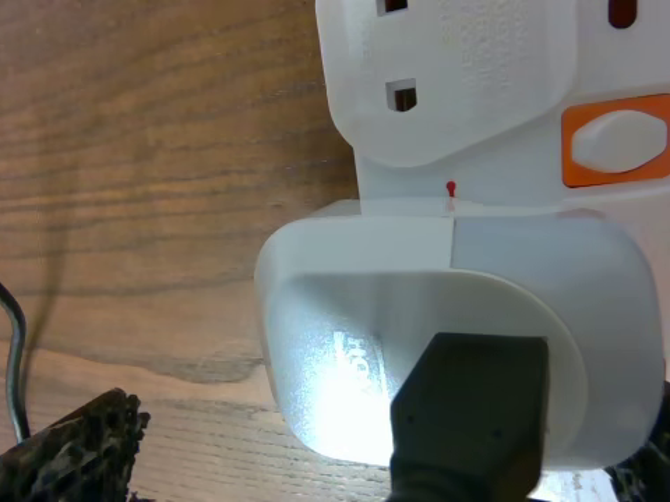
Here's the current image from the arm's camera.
I'd like the distance from the camera to the spot at pixel (298, 396). Give it in mm.
87 mm
Distance, the spot at pixel (113, 343) to the spot at pixel (496, 158)? Give it in mm.
165 mm
Tell me the distance from the viewpoint to the spot at pixel (592, 363). Give it in mm.
63 mm
When you look at this picture and think about how far things are from the camera, which would you say is nearer, the spot at pixel (257, 207) or the spot at pixel (552, 43)?
The spot at pixel (552, 43)
Say which is more distant from the camera: the spot at pixel (496, 158) or the spot at pixel (113, 343).
The spot at pixel (113, 343)
